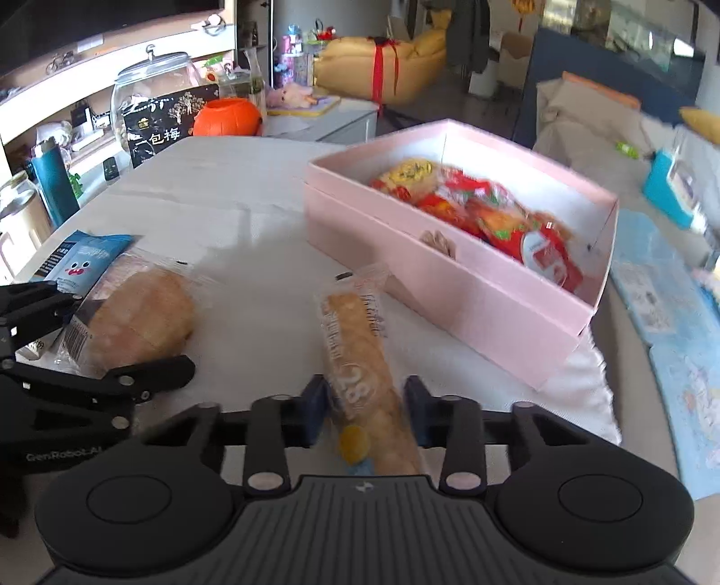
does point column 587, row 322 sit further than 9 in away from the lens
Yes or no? no
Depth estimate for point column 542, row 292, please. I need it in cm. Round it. around 14 cm
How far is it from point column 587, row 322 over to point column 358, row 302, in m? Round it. around 0.11 m
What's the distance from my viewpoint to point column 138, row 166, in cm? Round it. around 36 cm
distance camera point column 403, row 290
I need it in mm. around 208 mm
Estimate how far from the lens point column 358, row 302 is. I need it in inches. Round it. around 6 in
